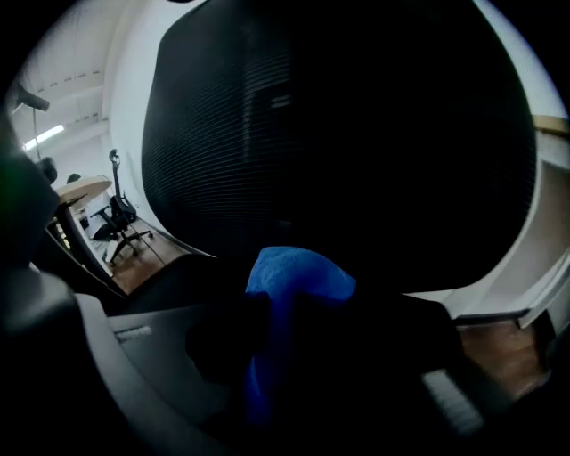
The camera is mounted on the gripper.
The point at (289, 284) appears at a camera distance of 95 mm.
The camera sees the cloth located at (289, 293) at a depth of 94 mm.
The distance between the camera and the point at (288, 297) comes out to 93 mm.
